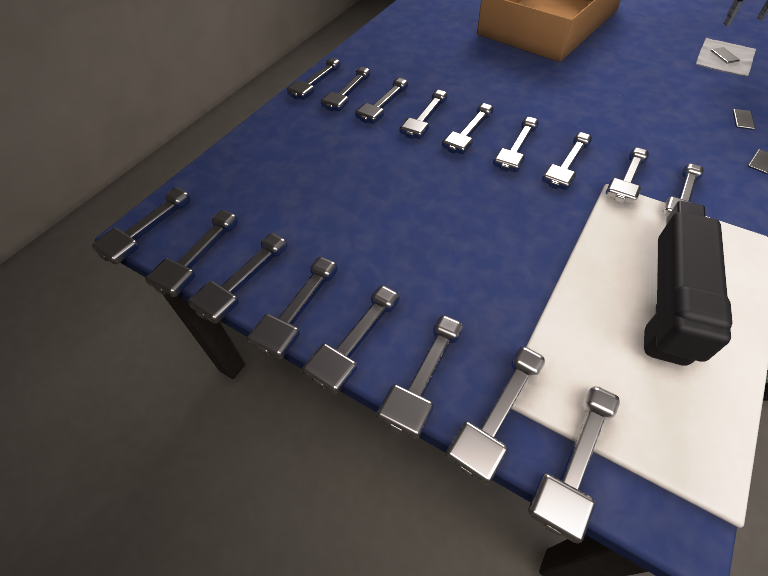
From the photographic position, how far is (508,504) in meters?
1.50

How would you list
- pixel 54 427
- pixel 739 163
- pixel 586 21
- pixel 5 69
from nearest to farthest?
pixel 739 163
pixel 586 21
pixel 54 427
pixel 5 69

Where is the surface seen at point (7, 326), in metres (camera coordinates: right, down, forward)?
(-1.602, 0.164, 1.962)

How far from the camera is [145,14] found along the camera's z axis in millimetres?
2270

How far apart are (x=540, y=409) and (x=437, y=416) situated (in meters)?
0.19

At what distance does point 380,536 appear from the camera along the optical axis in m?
1.45

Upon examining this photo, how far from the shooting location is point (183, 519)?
4.924ft

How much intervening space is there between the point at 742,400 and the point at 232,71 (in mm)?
3012

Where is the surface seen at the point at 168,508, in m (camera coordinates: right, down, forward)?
(-0.711, 0.728, 1.522)

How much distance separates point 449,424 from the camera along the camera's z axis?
86.6 centimetres

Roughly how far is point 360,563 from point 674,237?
1249 millimetres

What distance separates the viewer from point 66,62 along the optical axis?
6.754ft

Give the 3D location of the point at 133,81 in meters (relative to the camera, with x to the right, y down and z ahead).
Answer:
(-1.280, -1.055, 2.357)

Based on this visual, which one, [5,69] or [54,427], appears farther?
[5,69]

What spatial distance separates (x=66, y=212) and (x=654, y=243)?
2.59 m

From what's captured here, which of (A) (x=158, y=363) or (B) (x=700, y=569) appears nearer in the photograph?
(B) (x=700, y=569)

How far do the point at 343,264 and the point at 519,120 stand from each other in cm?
74.7

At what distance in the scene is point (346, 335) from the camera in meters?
0.98

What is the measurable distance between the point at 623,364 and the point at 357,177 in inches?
31.53

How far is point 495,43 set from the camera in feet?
5.50

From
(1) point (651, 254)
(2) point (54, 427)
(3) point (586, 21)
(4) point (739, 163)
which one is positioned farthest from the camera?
(2) point (54, 427)

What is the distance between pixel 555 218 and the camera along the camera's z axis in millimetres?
1163
